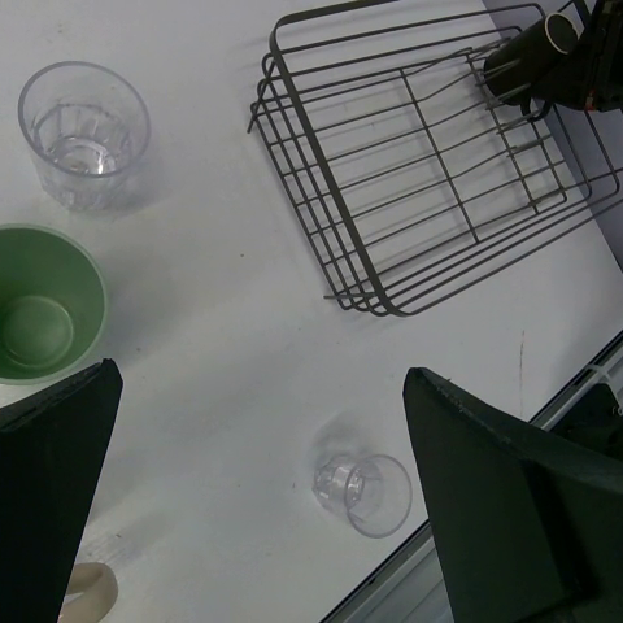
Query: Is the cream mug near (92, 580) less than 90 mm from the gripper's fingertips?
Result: no
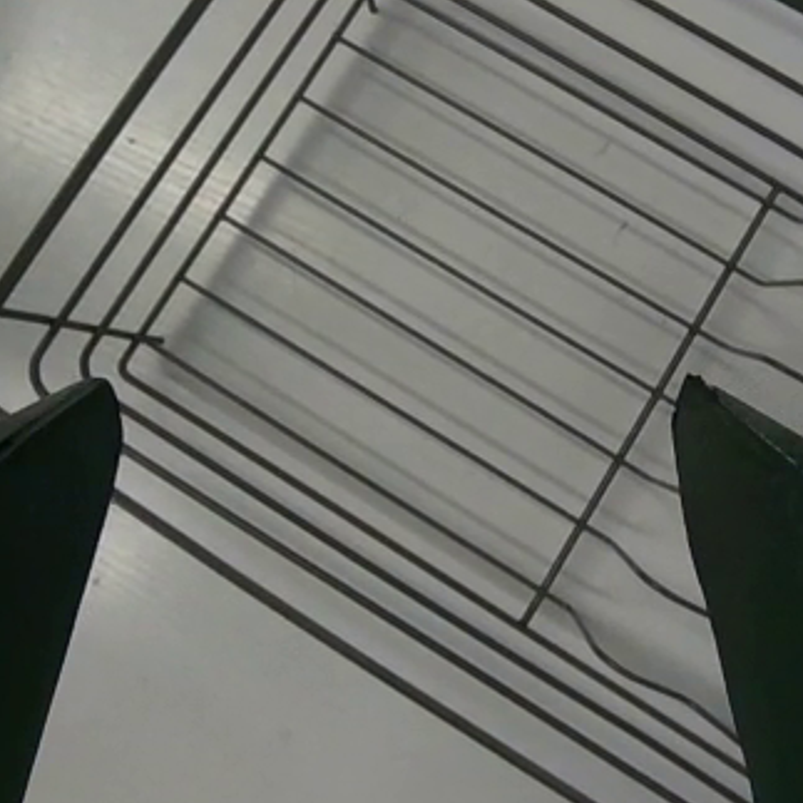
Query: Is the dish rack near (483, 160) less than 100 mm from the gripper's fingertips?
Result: no
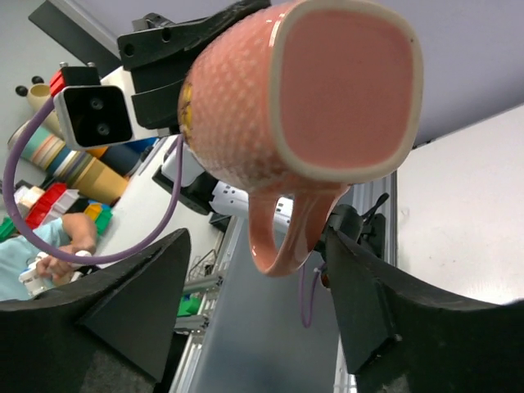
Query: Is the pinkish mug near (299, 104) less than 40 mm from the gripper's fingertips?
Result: no
